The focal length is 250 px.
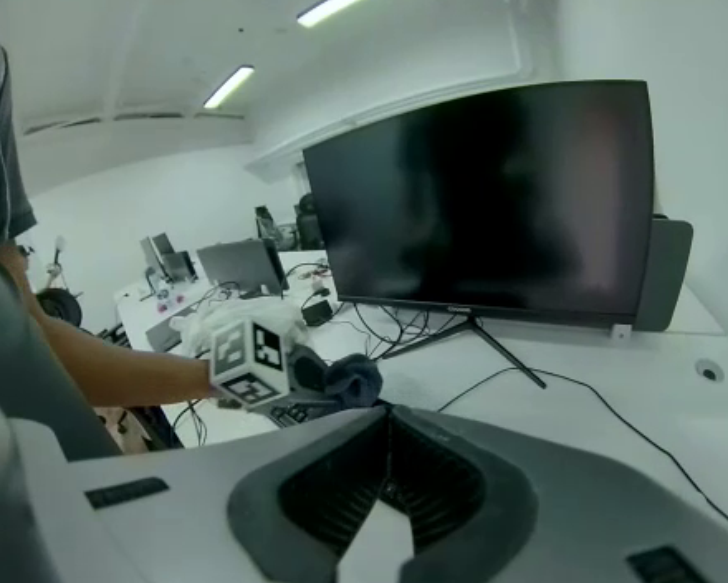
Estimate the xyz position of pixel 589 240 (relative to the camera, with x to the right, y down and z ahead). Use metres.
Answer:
(0.320, -0.071, 0.269)

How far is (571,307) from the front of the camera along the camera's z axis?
321 mm

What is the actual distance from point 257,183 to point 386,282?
459.7cm

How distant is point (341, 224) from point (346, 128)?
10.793 feet

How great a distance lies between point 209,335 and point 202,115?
199.11 inches

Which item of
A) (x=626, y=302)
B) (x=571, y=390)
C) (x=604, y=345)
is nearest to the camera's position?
(x=626, y=302)

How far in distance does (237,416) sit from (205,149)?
4.784 metres

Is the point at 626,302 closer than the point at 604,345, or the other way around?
the point at 626,302

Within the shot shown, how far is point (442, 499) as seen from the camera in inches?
2.76

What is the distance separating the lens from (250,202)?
13.504 feet

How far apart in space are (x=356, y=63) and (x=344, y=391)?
377.1cm

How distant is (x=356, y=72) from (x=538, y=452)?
3.850 metres

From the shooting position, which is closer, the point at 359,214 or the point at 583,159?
the point at 583,159

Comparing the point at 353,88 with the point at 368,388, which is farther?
the point at 353,88

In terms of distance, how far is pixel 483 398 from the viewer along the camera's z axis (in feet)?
1.228

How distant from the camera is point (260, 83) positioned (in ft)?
10.475

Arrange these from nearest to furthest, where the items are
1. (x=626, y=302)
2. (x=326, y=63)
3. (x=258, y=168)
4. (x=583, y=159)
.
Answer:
(x=583, y=159), (x=626, y=302), (x=326, y=63), (x=258, y=168)

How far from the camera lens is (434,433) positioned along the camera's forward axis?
80 millimetres

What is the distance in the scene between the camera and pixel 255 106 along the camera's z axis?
3.699m

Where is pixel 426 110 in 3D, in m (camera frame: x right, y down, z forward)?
(0.090, -0.280, 0.325)

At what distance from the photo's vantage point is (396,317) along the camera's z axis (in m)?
0.676

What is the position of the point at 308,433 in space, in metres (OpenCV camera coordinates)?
(-0.021, 0.051, 0.085)

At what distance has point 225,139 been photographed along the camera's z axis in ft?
12.483
